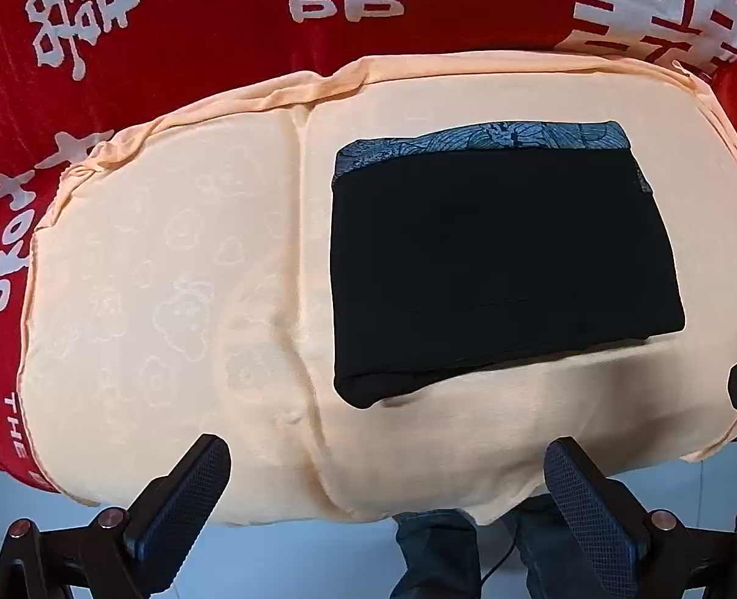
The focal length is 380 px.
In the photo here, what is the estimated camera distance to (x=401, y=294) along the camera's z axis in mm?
261

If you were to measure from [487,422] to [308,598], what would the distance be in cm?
78.2

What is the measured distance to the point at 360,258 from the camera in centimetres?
27.5

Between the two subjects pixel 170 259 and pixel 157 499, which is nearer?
pixel 157 499

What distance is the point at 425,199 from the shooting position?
0.274 metres

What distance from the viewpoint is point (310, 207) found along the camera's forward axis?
0.391m

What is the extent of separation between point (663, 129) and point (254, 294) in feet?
1.734

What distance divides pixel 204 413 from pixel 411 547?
1.416ft

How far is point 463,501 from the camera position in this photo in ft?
1.042

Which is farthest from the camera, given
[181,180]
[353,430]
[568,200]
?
[181,180]

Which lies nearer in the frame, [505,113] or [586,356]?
[586,356]

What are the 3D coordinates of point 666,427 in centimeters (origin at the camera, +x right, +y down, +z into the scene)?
(30.1, 12.4, 27.7)

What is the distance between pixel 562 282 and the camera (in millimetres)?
242

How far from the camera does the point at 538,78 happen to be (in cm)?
37.7

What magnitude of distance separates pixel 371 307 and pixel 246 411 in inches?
6.50

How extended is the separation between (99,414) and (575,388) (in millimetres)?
495

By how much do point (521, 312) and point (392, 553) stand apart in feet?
2.393

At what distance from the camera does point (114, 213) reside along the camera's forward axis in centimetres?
40.2

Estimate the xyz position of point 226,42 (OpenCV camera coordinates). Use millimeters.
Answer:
(-175, -315, 359)

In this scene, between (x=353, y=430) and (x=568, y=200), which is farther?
(x=353, y=430)

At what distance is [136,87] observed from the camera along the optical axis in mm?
376

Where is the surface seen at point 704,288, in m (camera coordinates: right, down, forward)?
(0.349, -0.020, 0.279)

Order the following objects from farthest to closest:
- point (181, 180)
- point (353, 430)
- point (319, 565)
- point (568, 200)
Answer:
point (319, 565) > point (181, 180) > point (353, 430) > point (568, 200)
